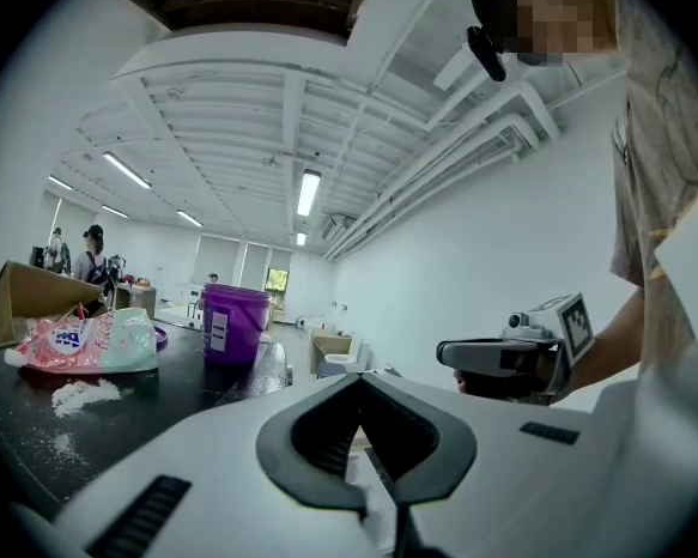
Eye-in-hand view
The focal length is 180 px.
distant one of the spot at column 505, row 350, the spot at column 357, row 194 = The spot at column 357, row 194.
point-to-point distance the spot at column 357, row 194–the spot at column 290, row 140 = 4.5 feet.
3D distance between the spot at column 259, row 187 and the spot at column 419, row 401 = 11.5 feet.
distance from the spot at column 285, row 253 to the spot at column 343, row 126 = 10.8 feet.
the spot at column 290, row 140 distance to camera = 4.9 feet.
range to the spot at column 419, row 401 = 0.2 feet.
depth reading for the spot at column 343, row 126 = 4.8 feet.
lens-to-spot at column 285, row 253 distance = 14.0 feet.
